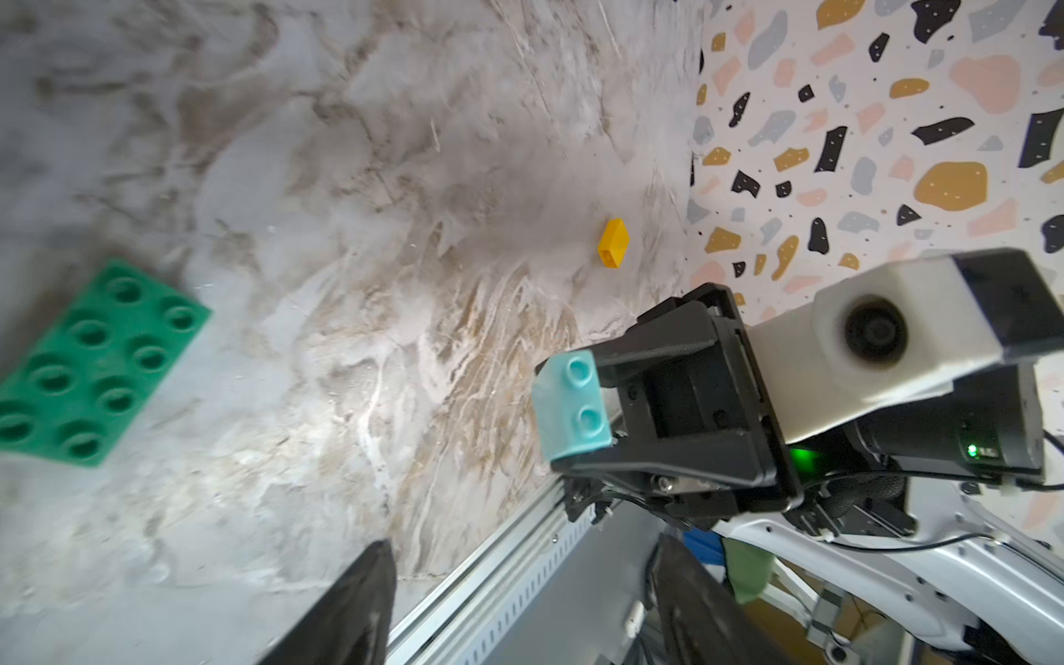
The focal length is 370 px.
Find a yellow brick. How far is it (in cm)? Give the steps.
Position in the image: (615, 236)
Endpoints: (606, 265), (622, 220)
Apparent size = √((622 - 606)² + (265 - 220)²) = 48 px
Actual size ≈ 4.9 cm
Distance from the camera = focal length · actual size / apparent size = 370 · 4.9 / 48 = 37.8 cm
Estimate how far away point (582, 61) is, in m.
0.326
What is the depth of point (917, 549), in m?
0.241
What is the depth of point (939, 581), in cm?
26.6
